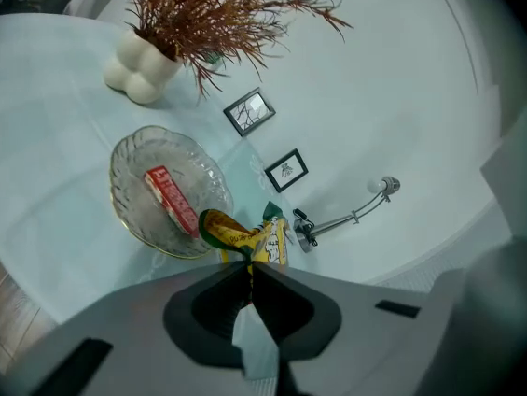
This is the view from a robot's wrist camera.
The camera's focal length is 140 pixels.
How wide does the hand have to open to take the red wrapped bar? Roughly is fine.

about 1 inch

